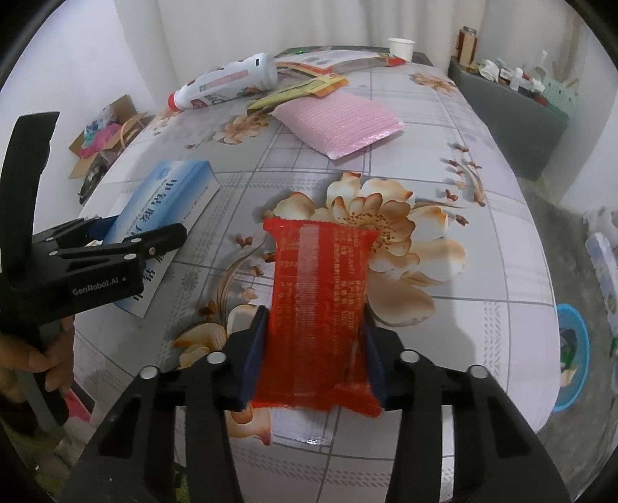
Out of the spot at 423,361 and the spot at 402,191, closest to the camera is the spot at 423,361.
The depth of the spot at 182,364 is 114 millimetres.
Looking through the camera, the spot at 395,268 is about 133 millimetres away.
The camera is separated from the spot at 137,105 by 771 millimetres.
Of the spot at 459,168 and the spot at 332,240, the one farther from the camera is the spot at 459,168.
